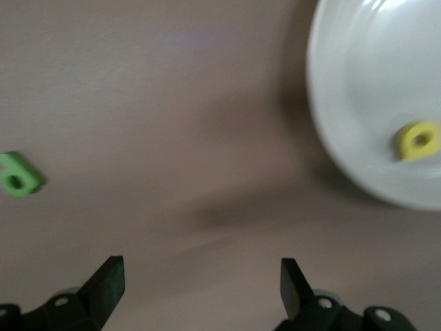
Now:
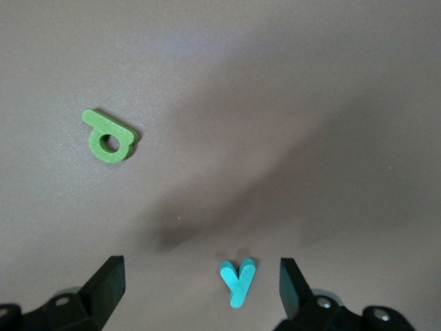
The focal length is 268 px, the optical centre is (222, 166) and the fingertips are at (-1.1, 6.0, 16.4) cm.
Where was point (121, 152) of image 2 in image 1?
[23, 191]
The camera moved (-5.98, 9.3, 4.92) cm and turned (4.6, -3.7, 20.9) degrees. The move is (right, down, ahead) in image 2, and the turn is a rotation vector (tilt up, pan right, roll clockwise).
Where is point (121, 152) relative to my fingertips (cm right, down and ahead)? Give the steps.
In image 1: (23, 191)
Lens distortion: small
With the camera's turn undone = (23, 191) rotated by (-4.6, 3.7, -20.9) degrees = (70, 276)
Disparity in y = 276 - 152 = 124 px
Pixels from centre = 276 - 166 = 110 px
Depth = (focal length * move down - pixels from centre * move ahead) / disparity = (268 * 9.3 - 110 * 4.92) / 124 = (2492.4 - 541.2) / 124 = 1951.2 / 124 = 15.7 cm
Right of the camera = (x - centre x) * depth / focal length = (121 - 222) * 15.7 / 268 = -5.9 cm
Down from the camera = (y - centre y) * depth / focal length = (152 - 166) * 15.7 / 268 = -0.8 cm
Offset = (right, down, depth) - fingertips = (-5.9, -0.8, 15.7) - (-1.1, 6.0, 16.4) = (-4.8, -6.8, -0.7) cm
Between the fingers? no
